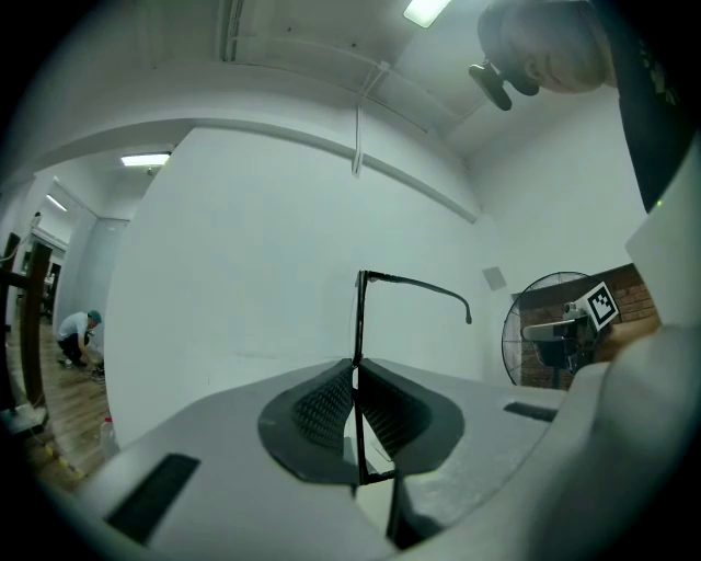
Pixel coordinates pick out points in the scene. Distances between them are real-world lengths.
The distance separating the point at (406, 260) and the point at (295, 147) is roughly 35.3in.
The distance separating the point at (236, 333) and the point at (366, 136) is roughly 54.2in.
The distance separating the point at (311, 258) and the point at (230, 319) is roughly 15.1in.
